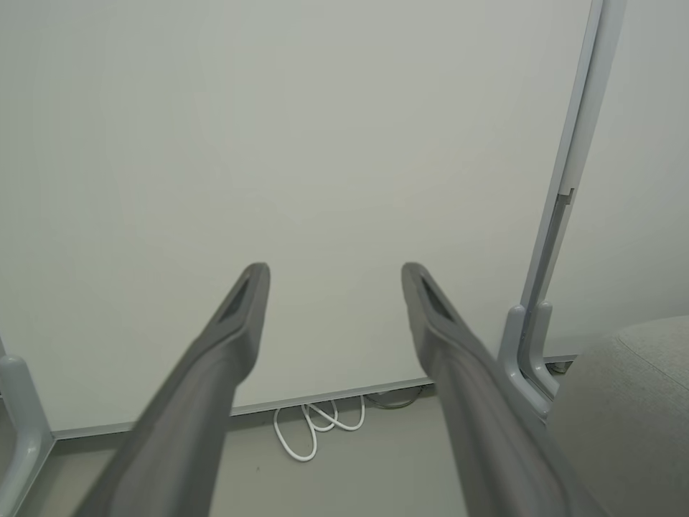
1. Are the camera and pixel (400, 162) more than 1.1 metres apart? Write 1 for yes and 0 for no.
0
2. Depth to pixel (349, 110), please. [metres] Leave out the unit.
0.528
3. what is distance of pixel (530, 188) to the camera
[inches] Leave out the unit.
26.2
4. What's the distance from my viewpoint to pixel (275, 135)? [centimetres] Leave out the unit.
51.4
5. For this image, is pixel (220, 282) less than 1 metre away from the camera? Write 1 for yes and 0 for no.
1
